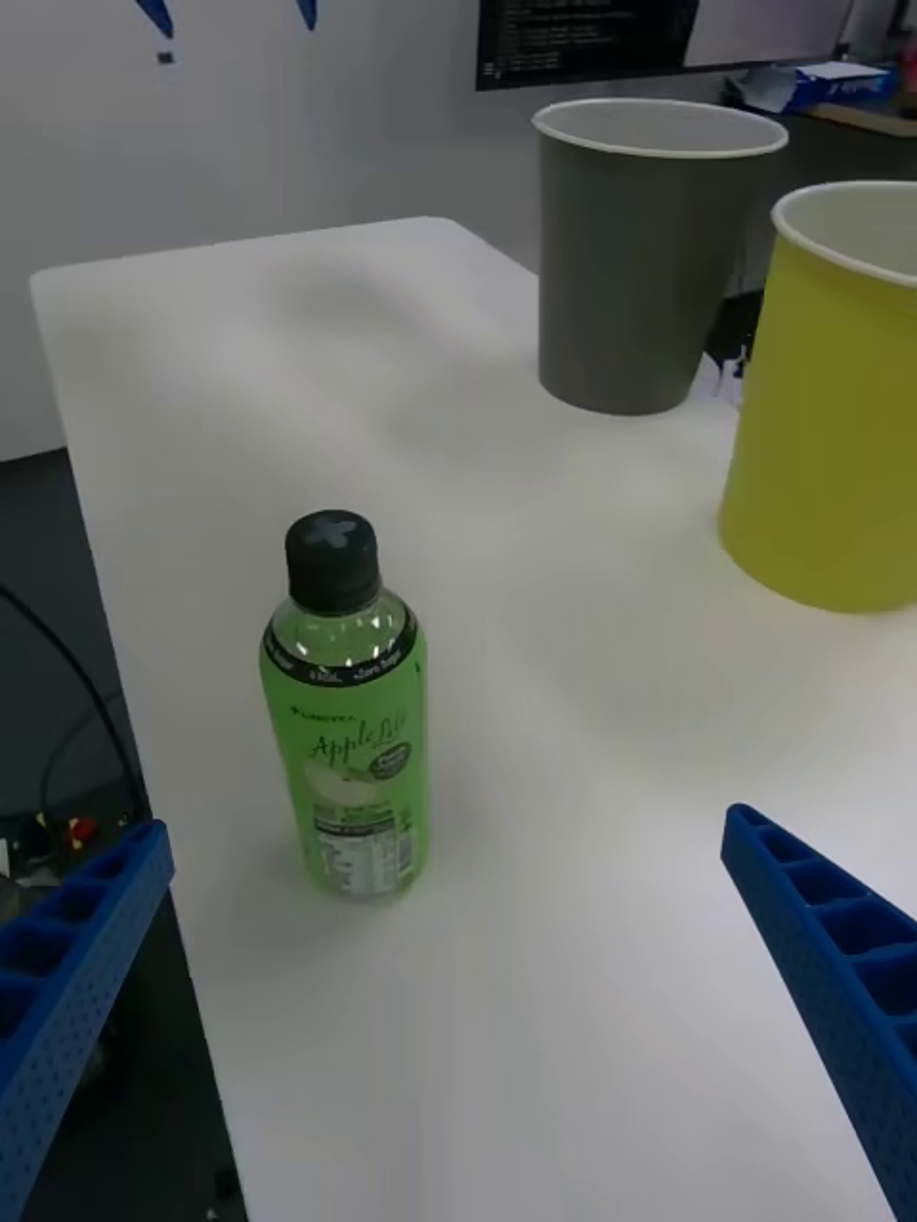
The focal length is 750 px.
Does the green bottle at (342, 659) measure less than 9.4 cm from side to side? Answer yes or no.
Yes.

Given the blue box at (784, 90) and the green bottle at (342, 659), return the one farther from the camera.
The blue box.

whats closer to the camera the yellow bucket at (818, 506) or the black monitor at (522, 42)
The yellow bucket.

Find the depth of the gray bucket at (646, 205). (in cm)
57.7 cm.

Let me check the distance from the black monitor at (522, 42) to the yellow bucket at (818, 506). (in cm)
154.7 cm.

